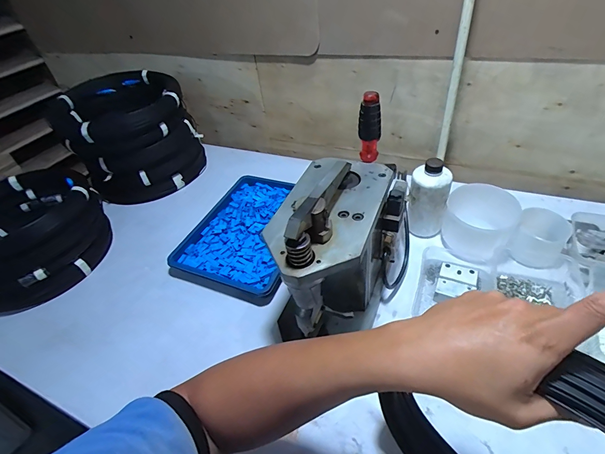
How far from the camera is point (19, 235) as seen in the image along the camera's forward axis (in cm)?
57.2

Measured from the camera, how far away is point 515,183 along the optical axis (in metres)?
0.875

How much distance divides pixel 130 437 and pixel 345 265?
260mm

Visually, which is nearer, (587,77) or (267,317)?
(267,317)

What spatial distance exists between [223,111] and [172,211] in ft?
1.414

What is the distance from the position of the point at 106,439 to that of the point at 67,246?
1.614 ft

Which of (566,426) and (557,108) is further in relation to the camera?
(557,108)

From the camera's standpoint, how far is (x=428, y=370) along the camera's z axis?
0.243 metres

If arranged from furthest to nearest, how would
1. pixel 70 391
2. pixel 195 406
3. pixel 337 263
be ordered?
pixel 70 391 > pixel 337 263 > pixel 195 406

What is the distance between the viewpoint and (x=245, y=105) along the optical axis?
3.454ft

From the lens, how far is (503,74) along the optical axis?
0.722m

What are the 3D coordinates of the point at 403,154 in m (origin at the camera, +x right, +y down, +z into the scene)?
(0.285, -0.206, 0.951)

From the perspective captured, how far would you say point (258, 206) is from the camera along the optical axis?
31.14 inches

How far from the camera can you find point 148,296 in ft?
2.160

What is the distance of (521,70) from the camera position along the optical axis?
2.312 feet

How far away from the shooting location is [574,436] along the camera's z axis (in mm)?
426

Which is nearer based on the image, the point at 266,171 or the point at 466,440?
the point at 466,440

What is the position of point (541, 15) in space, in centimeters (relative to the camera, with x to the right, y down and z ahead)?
(44.6, -39.4, 62.7)

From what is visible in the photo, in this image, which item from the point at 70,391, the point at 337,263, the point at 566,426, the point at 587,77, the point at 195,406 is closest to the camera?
the point at 195,406

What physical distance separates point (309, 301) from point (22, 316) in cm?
58.9

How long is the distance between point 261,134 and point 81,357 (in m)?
0.792

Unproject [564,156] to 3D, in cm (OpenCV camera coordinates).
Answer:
(61.5, -16.5, 78.7)

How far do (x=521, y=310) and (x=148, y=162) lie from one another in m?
0.812
